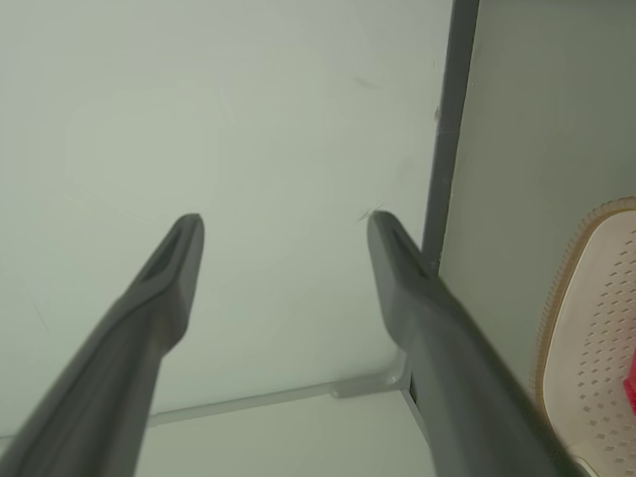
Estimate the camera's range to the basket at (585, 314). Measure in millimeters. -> 464 mm.
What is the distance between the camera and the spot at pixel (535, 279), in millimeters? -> 714 mm.
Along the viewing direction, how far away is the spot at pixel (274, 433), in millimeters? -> 1018 mm.
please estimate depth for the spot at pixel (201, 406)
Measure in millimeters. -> 1070 mm.
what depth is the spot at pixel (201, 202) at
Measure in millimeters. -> 770 mm.
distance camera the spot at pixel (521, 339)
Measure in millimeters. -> 768 mm.
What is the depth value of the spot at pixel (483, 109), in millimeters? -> 777 mm.
